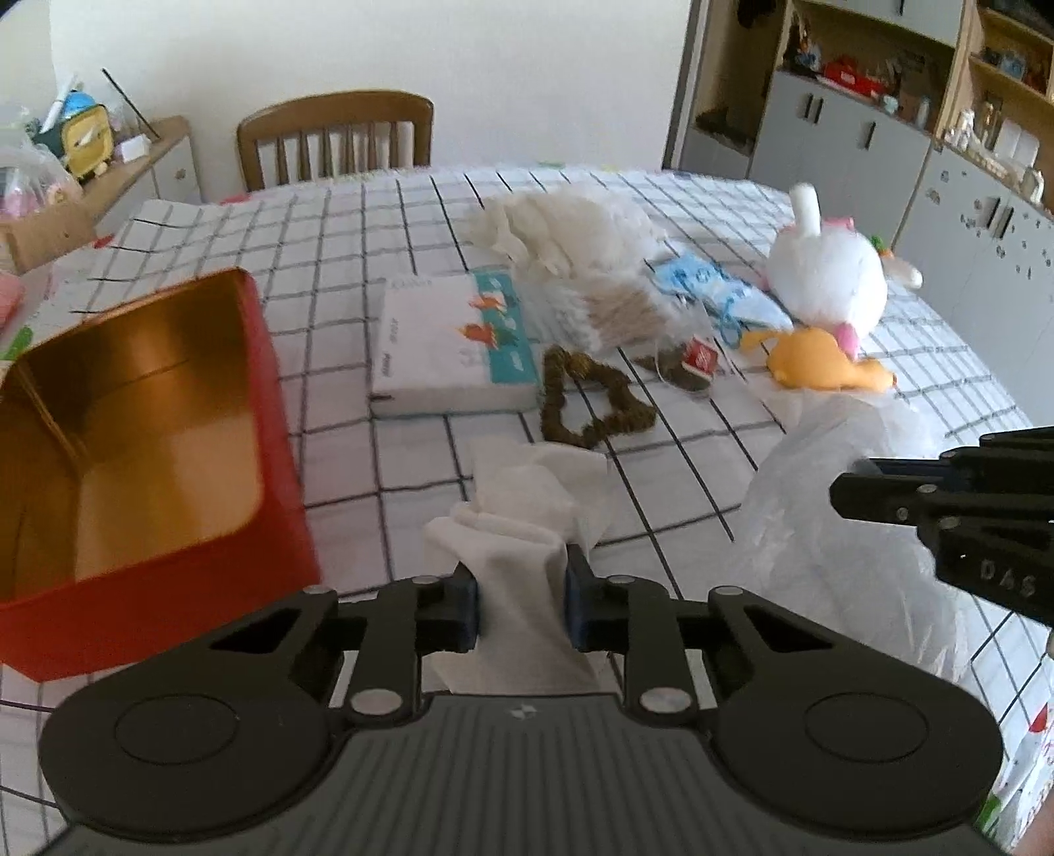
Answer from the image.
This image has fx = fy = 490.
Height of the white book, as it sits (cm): 2.2
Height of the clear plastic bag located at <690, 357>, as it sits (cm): 2.9
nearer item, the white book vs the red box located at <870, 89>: white book
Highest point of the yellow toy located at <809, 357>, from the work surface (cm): 3.2
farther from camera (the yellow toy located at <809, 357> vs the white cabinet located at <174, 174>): white cabinet
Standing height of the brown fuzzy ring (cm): 2.0
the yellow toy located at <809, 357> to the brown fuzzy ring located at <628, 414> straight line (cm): 14.4
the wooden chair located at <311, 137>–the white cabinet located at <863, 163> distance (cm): 217.4
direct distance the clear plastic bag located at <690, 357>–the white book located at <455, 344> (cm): 13.1
